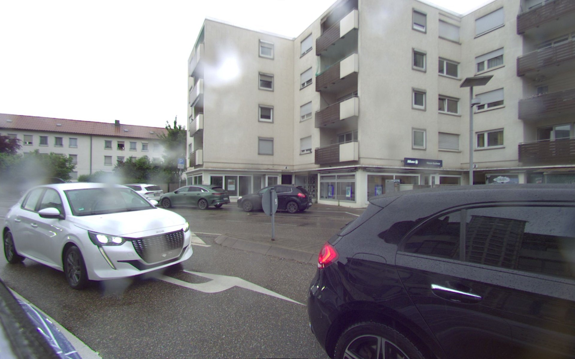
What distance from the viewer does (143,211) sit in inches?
193

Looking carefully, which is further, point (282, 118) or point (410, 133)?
point (282, 118)

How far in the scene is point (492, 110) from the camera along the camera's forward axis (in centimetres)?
2122

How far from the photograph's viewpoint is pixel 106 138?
50.8m

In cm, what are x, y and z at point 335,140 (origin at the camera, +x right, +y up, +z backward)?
(416, 294, -2371)

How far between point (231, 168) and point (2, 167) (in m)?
25.6

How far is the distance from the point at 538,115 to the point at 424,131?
656 cm

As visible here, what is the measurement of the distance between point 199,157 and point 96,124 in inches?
1633

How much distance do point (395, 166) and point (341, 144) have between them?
5.22 meters

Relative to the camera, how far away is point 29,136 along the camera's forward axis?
4591 centimetres

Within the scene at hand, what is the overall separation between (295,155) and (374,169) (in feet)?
29.7

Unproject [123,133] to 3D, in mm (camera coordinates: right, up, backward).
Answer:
(-28467, 7744, -53236)

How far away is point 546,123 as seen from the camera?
19618 millimetres

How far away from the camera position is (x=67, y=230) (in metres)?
4.25

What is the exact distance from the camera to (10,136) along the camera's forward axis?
4478 centimetres

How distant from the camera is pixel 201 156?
2359cm

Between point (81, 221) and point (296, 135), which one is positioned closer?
point (81, 221)

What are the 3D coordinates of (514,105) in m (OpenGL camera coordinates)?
(15.49, 4.78, -20.00)

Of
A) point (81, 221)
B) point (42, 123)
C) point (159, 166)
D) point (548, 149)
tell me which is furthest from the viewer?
point (42, 123)

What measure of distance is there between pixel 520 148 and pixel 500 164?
166cm

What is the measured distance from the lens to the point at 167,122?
124 feet

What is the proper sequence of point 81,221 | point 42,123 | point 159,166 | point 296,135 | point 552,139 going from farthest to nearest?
point 42,123 → point 159,166 → point 296,135 → point 552,139 → point 81,221

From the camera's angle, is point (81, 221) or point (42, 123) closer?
point (81, 221)
